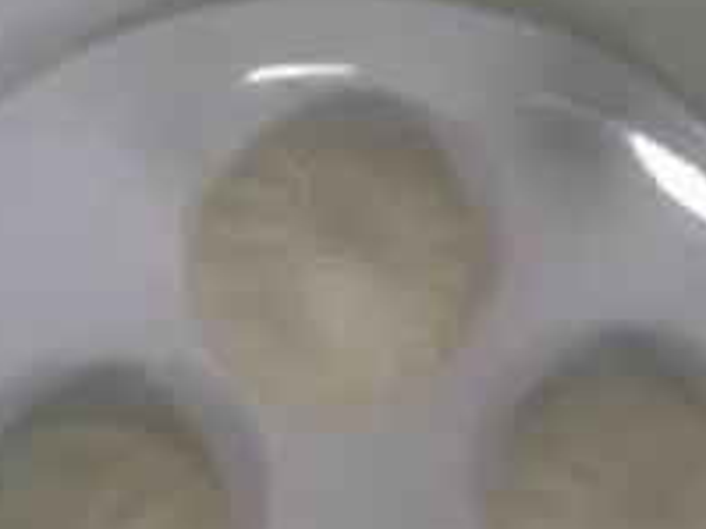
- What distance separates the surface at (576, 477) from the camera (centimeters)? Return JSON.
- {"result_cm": 32.6}
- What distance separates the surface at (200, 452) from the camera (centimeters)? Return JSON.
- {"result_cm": 32.4}
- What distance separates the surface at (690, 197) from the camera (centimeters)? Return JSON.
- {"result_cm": 31.8}
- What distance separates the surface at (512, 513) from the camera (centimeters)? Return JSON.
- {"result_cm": 32.6}
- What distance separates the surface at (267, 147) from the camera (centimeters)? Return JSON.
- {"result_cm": 32.6}
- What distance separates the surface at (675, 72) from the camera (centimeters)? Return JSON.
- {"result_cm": 34.2}
